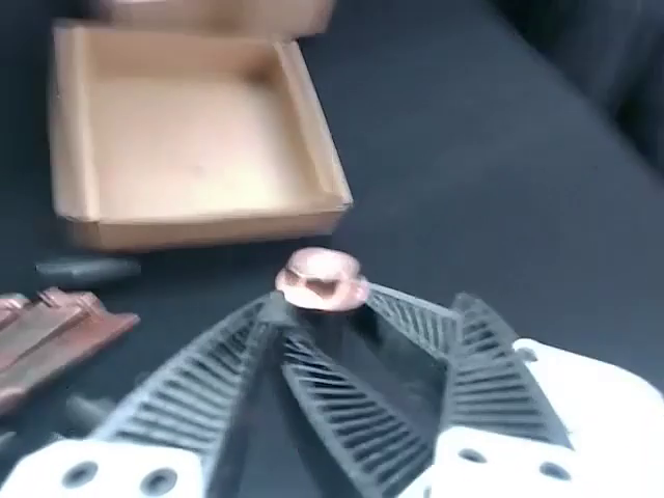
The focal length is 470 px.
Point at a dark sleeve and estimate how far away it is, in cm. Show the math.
Position in the image: (88, 270)
Edges: (88, 258), (88, 285)
Size in the image = 285 - 258 = 27 px
True size ~ 1.5 cm
Depth = focal length * true size / size in the image = 470 * 1.5 / 27 = 26.1 cm
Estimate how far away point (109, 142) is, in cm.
27.4
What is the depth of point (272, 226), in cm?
27.8
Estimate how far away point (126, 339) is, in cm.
24.3
